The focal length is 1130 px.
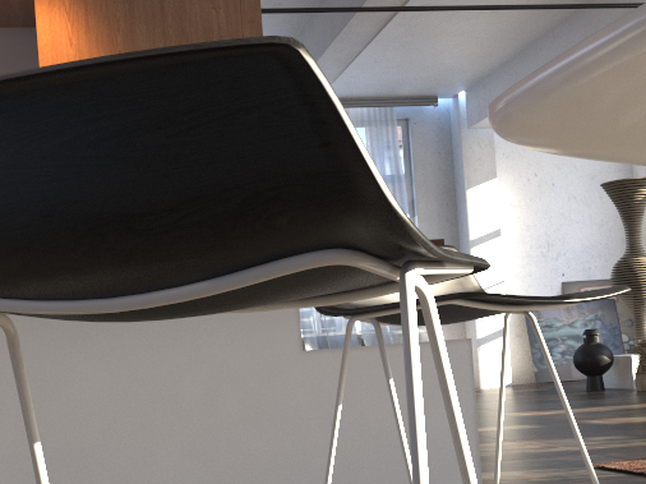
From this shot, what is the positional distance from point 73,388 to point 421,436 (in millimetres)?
2680

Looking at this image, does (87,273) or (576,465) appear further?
(576,465)

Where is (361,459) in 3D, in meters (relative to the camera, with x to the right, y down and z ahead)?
(0.12, 0.66, 3.38)

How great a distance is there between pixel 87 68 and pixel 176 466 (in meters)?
2.73

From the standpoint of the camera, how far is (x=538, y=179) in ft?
52.5

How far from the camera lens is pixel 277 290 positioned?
72 cm

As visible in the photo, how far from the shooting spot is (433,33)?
12421mm

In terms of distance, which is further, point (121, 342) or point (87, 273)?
point (121, 342)

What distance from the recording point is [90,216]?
67 centimetres

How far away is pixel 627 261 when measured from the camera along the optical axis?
12.8 meters

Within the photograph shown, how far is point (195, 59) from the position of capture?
0.64m

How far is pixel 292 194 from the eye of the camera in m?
0.65

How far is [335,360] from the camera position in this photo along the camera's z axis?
11.2 feet

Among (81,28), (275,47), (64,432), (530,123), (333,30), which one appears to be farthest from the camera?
(333,30)

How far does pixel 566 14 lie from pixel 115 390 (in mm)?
9791

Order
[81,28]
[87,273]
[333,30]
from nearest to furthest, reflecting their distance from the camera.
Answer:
[87,273] < [81,28] < [333,30]

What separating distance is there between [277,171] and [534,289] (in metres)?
15.5

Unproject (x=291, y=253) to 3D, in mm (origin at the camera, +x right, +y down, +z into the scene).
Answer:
(-19, 7, 673)

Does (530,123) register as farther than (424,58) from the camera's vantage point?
No

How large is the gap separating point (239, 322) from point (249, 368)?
14cm

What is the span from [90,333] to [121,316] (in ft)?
8.43

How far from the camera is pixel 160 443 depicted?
3.26 m

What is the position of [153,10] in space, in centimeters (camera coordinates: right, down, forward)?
(-81, -110, 554)
